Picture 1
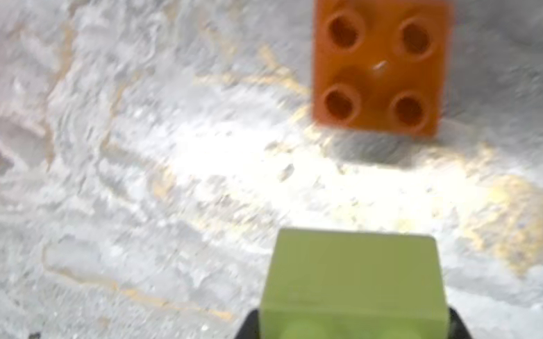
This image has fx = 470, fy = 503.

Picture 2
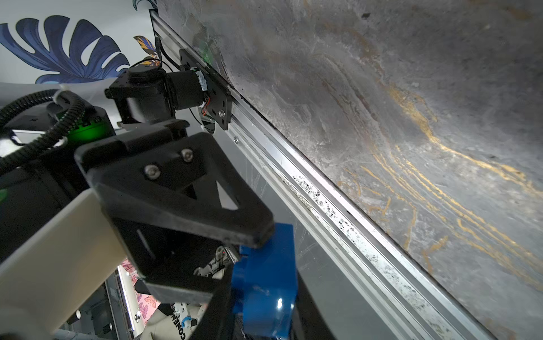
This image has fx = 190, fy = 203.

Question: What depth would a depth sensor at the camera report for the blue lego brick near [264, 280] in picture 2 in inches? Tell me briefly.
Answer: 2.8 inches.

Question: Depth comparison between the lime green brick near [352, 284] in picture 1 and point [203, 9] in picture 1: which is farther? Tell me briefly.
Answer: Point [203, 9] in picture 1 lies farther out.

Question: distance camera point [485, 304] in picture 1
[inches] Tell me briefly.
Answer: 5.8 inches from the camera.

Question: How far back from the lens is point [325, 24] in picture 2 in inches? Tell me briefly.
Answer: It's roughly 6.3 inches from the lens.

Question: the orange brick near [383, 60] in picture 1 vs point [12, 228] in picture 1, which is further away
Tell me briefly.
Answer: Point [12, 228] in picture 1 is farther.

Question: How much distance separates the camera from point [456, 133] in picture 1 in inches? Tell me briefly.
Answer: Somewhere near 4.9 inches.

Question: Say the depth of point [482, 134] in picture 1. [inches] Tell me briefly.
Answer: Somewhere near 4.9 inches.

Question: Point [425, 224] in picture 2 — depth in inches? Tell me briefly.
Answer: 5.9 inches, roughly.

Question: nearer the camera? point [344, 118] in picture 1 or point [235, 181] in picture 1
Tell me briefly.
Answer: Going with point [344, 118] in picture 1.

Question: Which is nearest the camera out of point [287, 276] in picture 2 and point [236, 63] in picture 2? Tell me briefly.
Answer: Point [287, 276] in picture 2, by the look of it.

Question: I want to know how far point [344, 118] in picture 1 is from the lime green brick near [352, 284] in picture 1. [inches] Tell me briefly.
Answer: 1.4 inches

